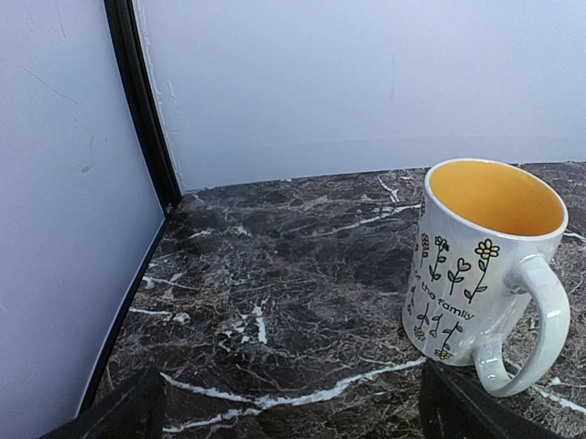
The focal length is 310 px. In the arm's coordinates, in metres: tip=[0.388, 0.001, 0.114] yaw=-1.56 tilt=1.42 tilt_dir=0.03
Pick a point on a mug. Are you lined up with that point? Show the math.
Mug: pixel (452, 297)
Where the gripper would land, going straight down: below the image
Gap right in the image: about 0.086 m
Gap up in the image: about 0.058 m
Image right, in the arm's axes = (cos(yaw), sin(yaw)) = (cos(-1.56), sin(-1.56)) = (0.011, -1.000)
Image up, in the arm's axes = (-sin(yaw), cos(yaw)) = (1.000, 0.011)
Move = gap right * image right + gap up * image up = 0.086 * (0.011, -1.000) + 0.058 * (1.000, 0.011) = (0.059, -0.085) m
Goal = tip + move = (0.388, 0.001) + (0.059, -0.085) = (0.447, -0.084) m
Distance to move = sqrt(0.059^2 + (-0.085)^2) = 0.103 m
Lined up (within 0.02 m)? 0.103 >= 0.02, so no
